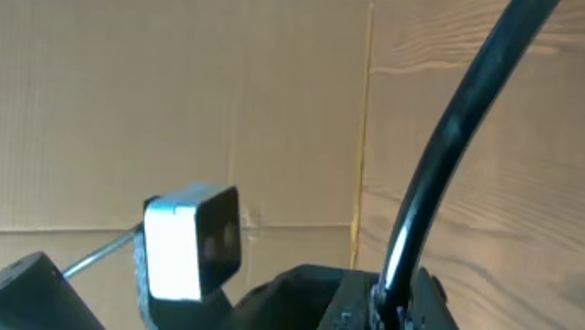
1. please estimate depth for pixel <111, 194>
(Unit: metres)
about 0.84 metres
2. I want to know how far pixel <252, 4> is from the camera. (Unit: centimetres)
about 86 centimetres
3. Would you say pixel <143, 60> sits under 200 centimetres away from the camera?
yes
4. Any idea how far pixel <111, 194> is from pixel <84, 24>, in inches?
about 10 inches
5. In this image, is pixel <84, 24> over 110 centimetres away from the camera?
no
